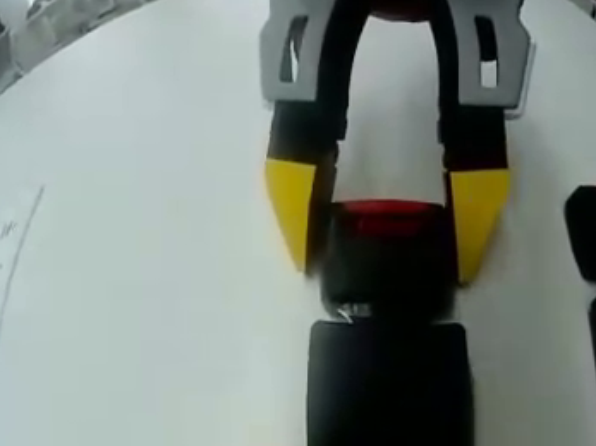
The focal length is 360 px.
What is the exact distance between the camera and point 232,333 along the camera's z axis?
144 mm

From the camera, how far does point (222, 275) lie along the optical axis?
0.16 m

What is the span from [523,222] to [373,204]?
77mm

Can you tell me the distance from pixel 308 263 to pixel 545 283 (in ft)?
0.34

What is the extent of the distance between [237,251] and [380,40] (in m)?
0.21

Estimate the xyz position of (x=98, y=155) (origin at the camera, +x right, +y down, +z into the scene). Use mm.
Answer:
(-157, -58, 250)

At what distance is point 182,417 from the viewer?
0.13m

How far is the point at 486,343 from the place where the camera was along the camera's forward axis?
0.392 ft

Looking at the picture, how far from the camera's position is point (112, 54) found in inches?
15.81

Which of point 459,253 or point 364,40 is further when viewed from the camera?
point 364,40

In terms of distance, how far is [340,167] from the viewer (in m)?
0.19

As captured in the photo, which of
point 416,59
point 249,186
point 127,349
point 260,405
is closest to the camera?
point 260,405

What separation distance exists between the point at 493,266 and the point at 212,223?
0.14 meters

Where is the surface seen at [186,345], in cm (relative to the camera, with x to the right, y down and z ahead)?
(-5.0, 5.0, 14.5)

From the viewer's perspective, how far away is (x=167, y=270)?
0.17 m

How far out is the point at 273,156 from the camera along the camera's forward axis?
13.8 centimetres

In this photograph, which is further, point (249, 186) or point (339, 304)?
point (249, 186)

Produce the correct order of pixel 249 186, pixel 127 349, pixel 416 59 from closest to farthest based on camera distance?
1. pixel 127 349
2. pixel 249 186
3. pixel 416 59

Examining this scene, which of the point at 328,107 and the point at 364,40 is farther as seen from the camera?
the point at 364,40

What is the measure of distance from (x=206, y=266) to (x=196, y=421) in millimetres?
70

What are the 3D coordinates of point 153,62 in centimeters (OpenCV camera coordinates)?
(-15.5, -16.9, 33.1)

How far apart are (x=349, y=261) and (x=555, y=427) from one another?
102 mm

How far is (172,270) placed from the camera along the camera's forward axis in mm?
170
